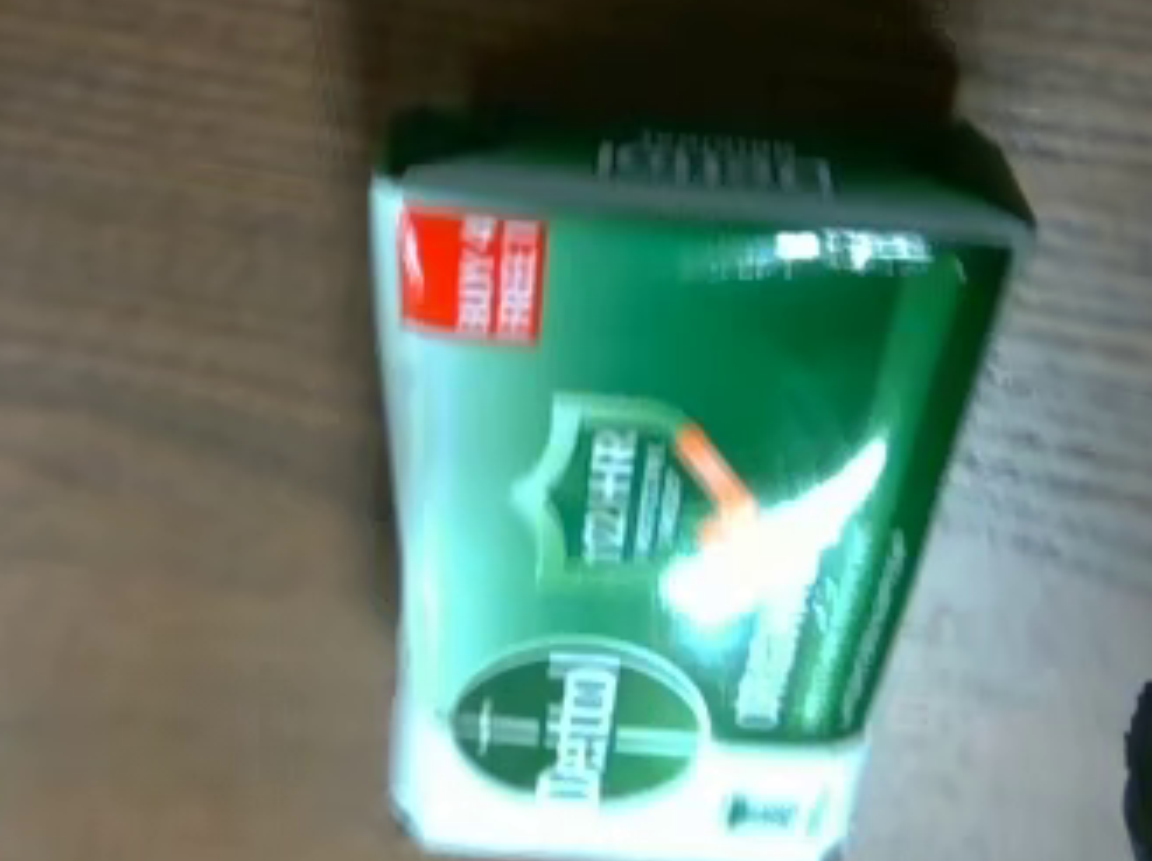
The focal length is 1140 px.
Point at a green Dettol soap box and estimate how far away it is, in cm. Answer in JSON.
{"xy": [688, 299], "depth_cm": 9.6}
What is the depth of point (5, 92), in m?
0.12
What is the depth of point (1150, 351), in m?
0.13
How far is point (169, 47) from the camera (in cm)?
11.6
